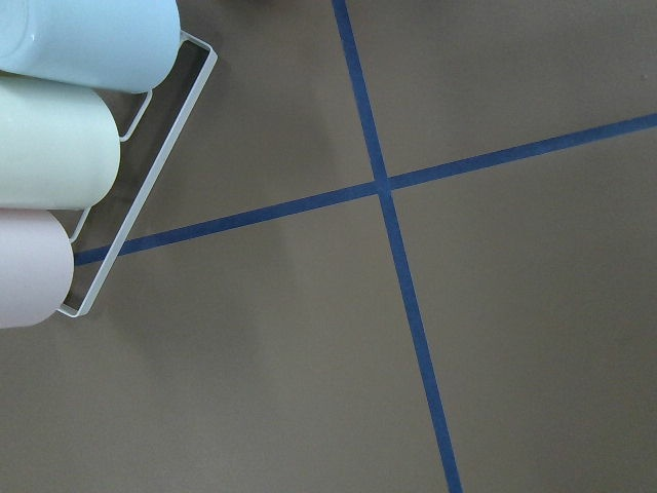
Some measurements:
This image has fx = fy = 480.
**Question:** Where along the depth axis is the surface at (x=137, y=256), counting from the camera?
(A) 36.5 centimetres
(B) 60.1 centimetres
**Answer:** (A) 36.5 centimetres

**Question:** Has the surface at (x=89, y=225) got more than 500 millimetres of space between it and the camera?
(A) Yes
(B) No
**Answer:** (B) No

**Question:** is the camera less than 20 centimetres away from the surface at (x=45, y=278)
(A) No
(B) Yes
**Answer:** (A) No

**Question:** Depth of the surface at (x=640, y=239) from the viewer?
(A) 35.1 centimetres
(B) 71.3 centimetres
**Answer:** (A) 35.1 centimetres

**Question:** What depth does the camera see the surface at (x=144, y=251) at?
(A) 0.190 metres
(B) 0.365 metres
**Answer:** (B) 0.365 metres

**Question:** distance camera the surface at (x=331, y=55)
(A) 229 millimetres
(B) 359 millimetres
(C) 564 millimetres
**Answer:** (B) 359 millimetres

